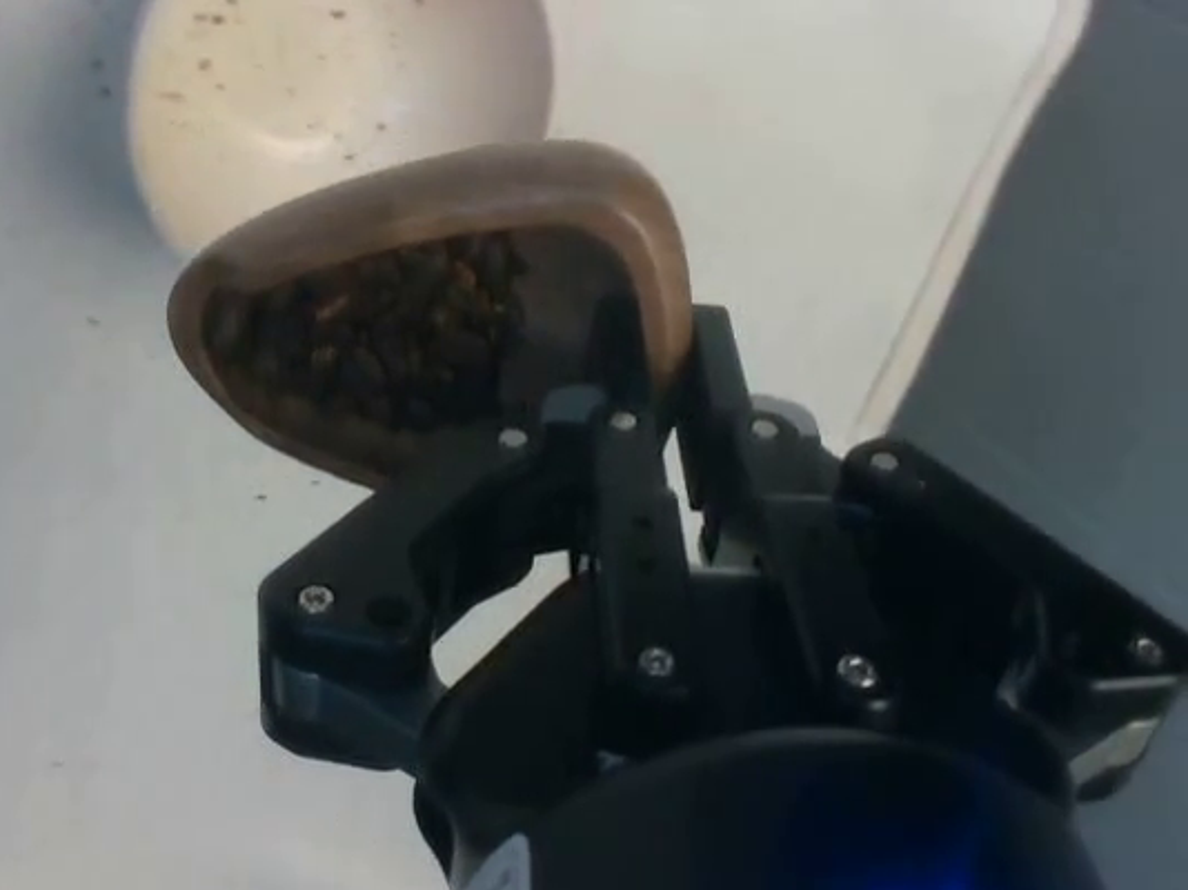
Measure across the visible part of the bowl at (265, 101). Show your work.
Real size: about 11.6 cm
Edges: (130, 126), (546, 126)
Size in the image = 546 - 130 = 416 px
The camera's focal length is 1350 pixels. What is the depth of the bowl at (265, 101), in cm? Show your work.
Distance = focal length * real size / size in the image = 1350 * 11.6 / 416 = 37.6 cm
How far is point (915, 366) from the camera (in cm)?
57.6
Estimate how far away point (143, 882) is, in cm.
59.5
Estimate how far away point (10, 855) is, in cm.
55.2
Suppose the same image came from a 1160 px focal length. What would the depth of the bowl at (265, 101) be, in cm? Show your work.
Distance = focal length * real size / size in the image = 1160 * 11.6 / 416 = 32.3 cm
